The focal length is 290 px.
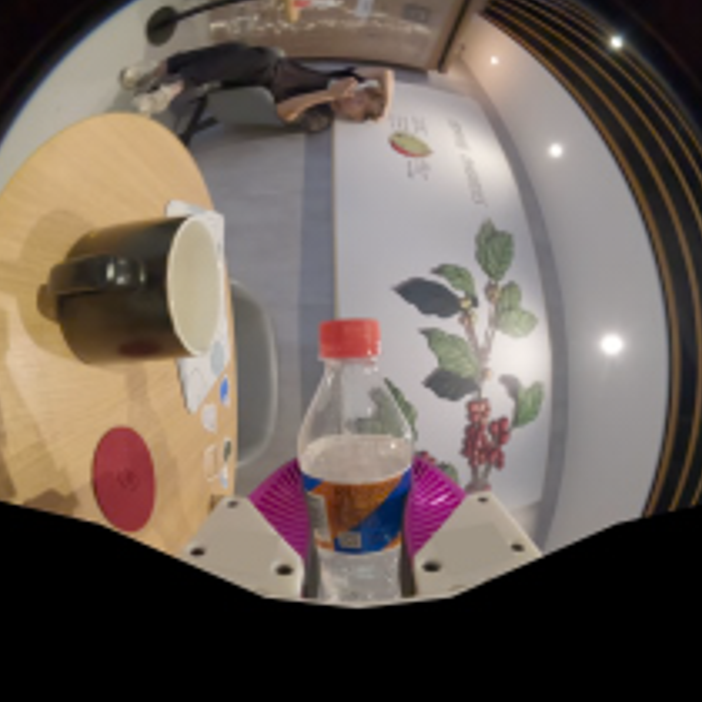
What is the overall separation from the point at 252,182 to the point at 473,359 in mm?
1479

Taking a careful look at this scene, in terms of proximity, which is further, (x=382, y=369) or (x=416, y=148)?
(x=416, y=148)

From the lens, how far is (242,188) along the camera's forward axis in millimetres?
1316

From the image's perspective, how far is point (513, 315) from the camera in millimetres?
1392

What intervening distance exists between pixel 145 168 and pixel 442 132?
199.8 cm

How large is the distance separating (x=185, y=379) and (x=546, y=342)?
5.681ft

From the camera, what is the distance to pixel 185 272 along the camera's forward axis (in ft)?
0.440

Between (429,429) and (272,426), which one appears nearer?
(272,426)

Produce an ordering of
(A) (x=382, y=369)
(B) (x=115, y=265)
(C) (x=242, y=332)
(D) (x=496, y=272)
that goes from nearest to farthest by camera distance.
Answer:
(B) (x=115, y=265), (C) (x=242, y=332), (A) (x=382, y=369), (D) (x=496, y=272)

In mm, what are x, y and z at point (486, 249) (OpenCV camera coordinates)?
(735, -552, 1403)

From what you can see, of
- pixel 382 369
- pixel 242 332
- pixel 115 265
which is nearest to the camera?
pixel 115 265

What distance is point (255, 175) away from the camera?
4.360 ft

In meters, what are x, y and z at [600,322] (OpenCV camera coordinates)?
(1.426, -0.151, 1.205)

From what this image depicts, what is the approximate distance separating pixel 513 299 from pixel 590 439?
100.5 centimetres

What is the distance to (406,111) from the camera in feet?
4.752

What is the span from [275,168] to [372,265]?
0.794m

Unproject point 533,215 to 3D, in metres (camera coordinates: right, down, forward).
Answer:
(1.199, -0.887, 1.496)

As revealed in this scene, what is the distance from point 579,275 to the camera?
1330 millimetres

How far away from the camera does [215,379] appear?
0.411m

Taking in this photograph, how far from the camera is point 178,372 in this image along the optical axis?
0.286 metres

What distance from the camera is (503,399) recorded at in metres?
1.356

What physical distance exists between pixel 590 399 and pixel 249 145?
253.4 cm
